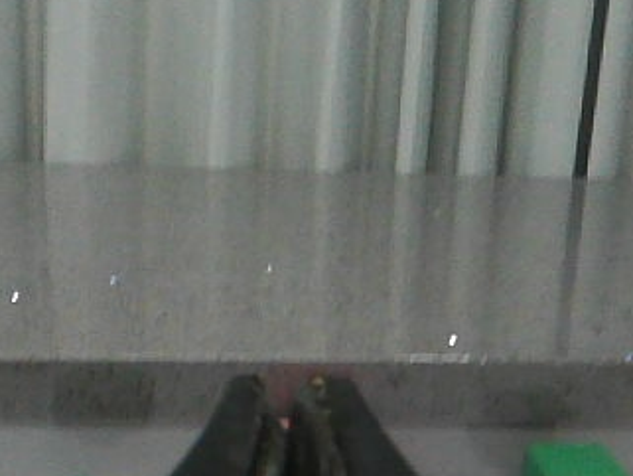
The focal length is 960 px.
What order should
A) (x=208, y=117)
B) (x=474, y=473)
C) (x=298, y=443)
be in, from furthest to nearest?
(x=208, y=117), (x=474, y=473), (x=298, y=443)

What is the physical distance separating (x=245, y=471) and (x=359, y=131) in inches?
44.93

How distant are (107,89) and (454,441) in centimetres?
70.3

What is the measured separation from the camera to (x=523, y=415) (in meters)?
0.612

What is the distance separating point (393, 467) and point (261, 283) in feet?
2.092

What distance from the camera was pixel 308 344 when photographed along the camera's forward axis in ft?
2.003

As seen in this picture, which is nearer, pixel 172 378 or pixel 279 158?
pixel 172 378

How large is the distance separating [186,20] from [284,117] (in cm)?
17.0

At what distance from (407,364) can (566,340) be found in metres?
0.120

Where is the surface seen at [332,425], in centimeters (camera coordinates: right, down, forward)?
(0.2, 2.0, 10.3)

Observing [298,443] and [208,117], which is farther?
[208,117]

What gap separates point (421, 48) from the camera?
1182 millimetres

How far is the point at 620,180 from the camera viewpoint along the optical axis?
1232mm

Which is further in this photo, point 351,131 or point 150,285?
point 351,131

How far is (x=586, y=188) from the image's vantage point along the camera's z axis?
3.804ft

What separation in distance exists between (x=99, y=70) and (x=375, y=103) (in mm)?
344

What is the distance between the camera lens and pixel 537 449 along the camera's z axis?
58.7 cm

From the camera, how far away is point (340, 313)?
672 mm

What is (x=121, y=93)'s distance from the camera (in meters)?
1.167

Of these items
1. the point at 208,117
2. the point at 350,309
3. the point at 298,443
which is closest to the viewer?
the point at 298,443

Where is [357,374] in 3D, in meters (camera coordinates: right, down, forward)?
(0.025, 0.083, 0.592)

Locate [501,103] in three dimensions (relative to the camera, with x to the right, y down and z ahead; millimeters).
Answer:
(236, -171, 1235)

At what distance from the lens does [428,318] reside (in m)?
0.668
